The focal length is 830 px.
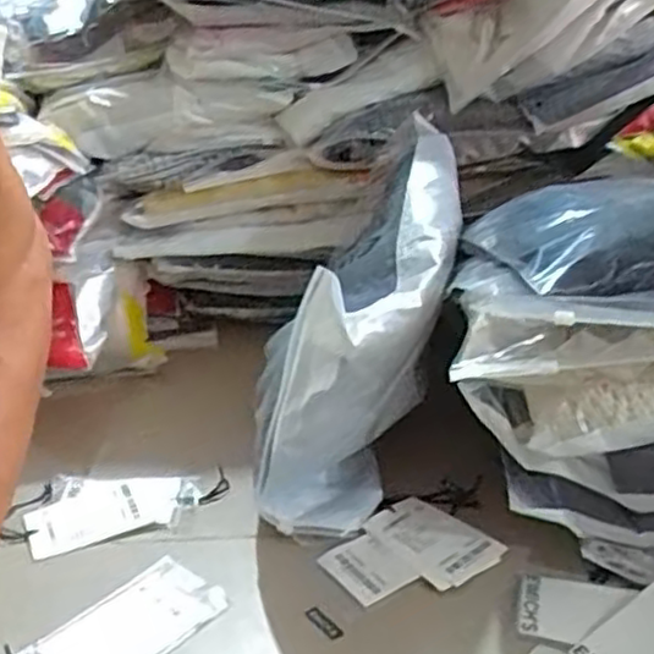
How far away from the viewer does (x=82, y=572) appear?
2.189ft

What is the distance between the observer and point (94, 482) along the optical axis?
0.750m

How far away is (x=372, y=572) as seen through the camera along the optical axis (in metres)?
0.651

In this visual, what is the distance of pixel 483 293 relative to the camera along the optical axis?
62.1 centimetres

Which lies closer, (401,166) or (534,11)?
(401,166)

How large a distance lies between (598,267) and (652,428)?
12.2 centimetres

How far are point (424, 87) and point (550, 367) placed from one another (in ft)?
1.965

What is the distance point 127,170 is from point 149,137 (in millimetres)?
52

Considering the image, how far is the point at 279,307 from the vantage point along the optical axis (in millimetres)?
1053

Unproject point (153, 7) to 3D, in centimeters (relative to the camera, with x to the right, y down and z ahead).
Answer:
(-23.4, -43.0, 111.4)

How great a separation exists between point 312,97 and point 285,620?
71.5 cm

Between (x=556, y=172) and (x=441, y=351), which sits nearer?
(x=441, y=351)

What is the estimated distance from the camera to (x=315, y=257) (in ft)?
3.398

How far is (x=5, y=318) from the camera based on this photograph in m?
0.351

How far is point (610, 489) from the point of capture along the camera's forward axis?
619 mm

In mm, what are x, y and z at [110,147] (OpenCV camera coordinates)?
(-274, -228, 1049)

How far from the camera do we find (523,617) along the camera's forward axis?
0.607m

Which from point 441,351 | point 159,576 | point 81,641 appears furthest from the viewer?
point 441,351

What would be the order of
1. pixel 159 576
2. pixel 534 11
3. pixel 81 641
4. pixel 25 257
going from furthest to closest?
pixel 534 11, pixel 159 576, pixel 81 641, pixel 25 257

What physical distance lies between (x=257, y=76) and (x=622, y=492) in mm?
707

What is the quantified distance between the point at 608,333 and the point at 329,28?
627 millimetres

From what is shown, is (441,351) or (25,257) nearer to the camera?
(25,257)

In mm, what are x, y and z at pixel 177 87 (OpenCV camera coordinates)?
(-190, -306, 1055)
